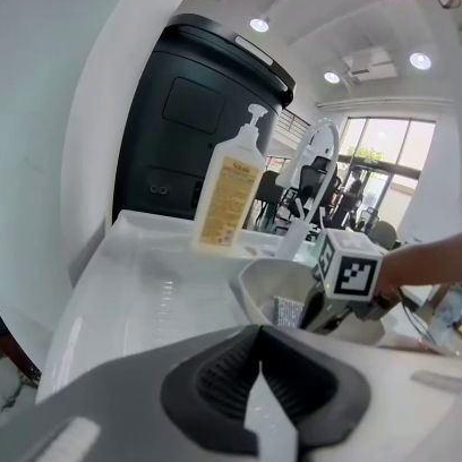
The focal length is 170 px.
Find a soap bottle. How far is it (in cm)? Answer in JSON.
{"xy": [234, 171], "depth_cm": 29.6}
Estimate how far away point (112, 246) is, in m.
0.235
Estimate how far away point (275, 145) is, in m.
6.085
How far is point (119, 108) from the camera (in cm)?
21.9
